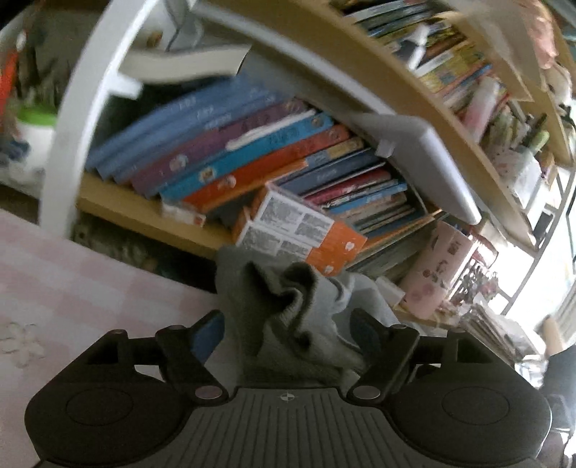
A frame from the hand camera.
**Question:** Has the pink checked tablecloth at column 72, row 273 got more than 10cm of space between it and the camera?
**Answer:** Yes

**Question:** If I'm looking through this camera, how far away is the grey knit garment at column 288, row 317 (centimetres)? No need to be exact. Reply in plain English.
**Answer:** Maybe 15cm.

**Question:** Give an estimate of the distance between the pink checked tablecloth at column 72, row 273 and the spot at column 500, row 224. [centimetres] No need to be exact. Reply in plain English.
**Answer:** About 80cm apart.

**Question:** I need to know if the spot at column 250, row 40 is closer than 15cm to the camera.
**Answer:** No

**Question:** Find the distance between the spot at column 187, row 192 and the camera. [centimetres] No need to be exact. Reply in plain English.
**Answer:** The camera is 31cm from the spot at column 187, row 192.

